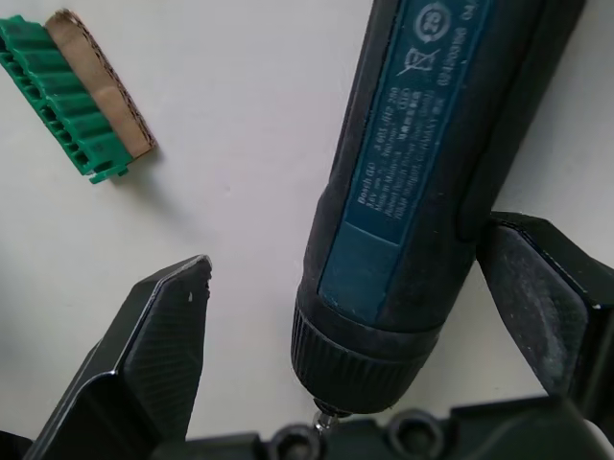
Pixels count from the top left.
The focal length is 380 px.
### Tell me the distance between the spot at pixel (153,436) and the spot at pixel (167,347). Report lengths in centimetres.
About 1.6 cm

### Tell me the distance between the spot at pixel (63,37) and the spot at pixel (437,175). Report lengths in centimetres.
About 11.0 cm

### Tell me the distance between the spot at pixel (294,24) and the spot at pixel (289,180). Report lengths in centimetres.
About 4.0 cm

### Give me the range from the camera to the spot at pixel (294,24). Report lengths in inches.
About 3.5 in

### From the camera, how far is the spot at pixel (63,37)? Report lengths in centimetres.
About 10.5 cm

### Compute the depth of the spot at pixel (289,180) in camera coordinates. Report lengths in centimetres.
About 10.7 cm

